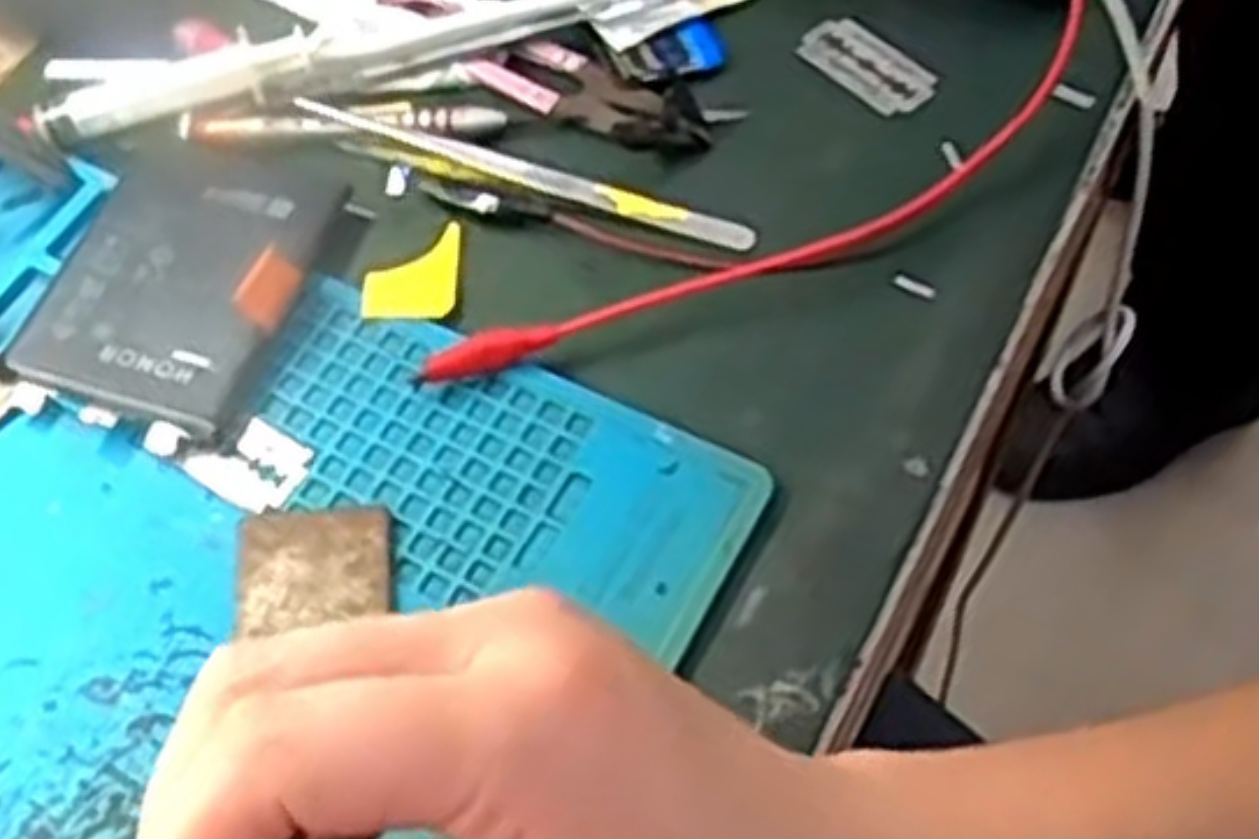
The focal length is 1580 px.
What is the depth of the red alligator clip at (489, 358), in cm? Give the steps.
Endpoints: (416, 380), (560, 328)
Physical span ≈ 4.0 cm
Span in pixels = √((560 − 416)² + (380 − 328)²) = 153 px
Depth = focal length × physical span ÷ span in pixels = 1580 × 4.0 ÷ 153 = 41.3 cm
